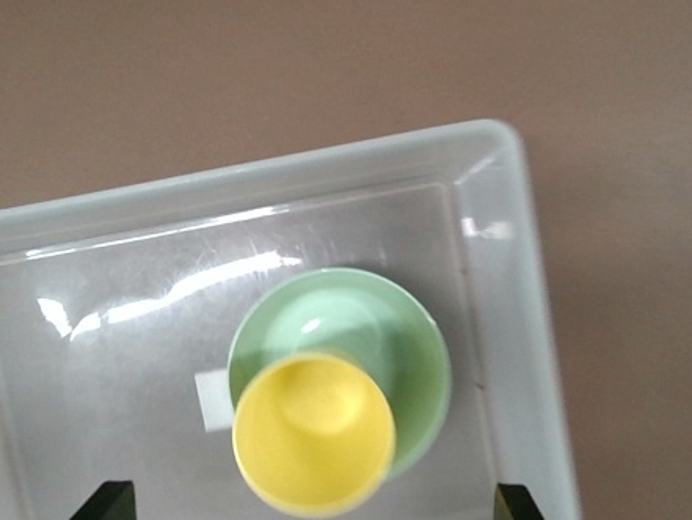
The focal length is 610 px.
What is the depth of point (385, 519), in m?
0.383
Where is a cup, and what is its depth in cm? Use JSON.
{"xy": [313, 435], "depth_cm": 35.3}
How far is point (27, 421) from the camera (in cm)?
37.2
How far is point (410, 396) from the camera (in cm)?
35.9
